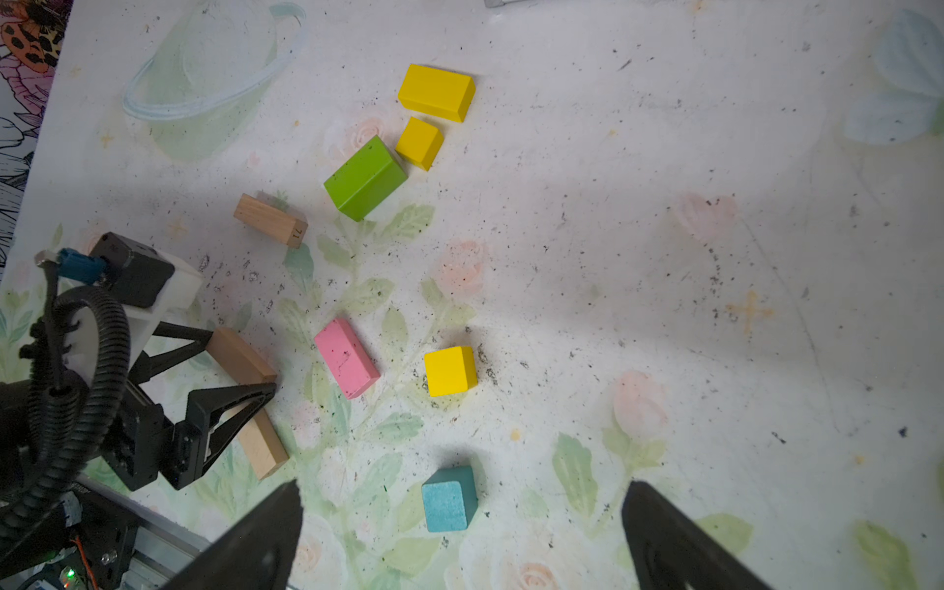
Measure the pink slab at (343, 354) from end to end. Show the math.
True size ≈ 6.2 cm
Edge pixels: (327, 326), (365, 390)
Size in the image = √((365 - 327)² + (390 - 326)²) = 74 px
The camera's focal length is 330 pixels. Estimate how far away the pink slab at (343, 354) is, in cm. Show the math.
Depth = focal length × true size / size in the image = 330 × 6.2 / 74 = 27.6 cm
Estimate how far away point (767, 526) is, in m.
0.201
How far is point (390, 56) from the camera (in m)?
0.311
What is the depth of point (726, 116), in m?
0.229
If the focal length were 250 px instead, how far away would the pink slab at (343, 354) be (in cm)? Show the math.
Depth = focal length × true size / size in the image = 250 × 6.2 / 74 = 20.9 cm
